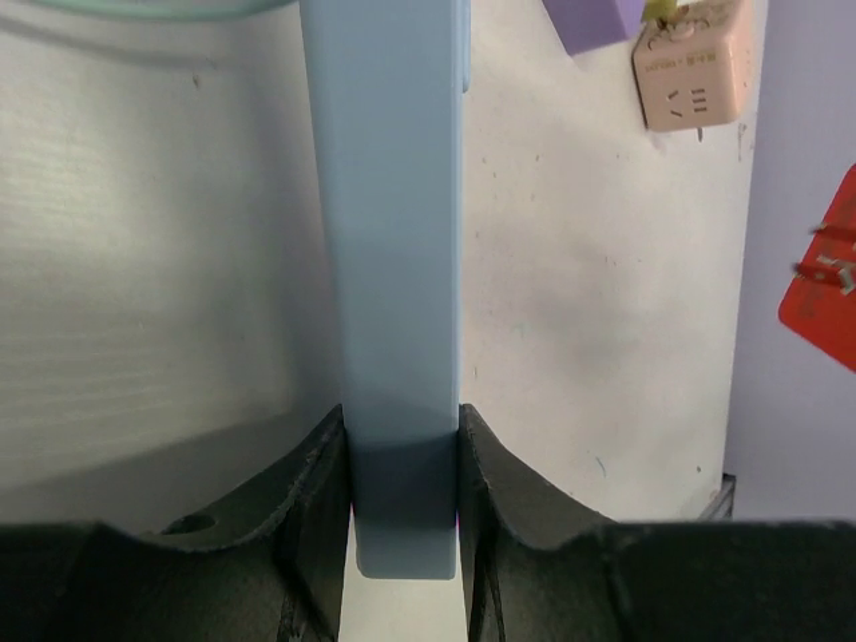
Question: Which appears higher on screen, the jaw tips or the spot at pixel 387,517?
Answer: The jaw tips.

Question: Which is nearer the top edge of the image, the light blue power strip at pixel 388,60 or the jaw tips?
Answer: The light blue power strip at pixel 388,60.

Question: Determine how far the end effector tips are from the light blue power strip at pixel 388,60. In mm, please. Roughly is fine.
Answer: 91 millimeters.

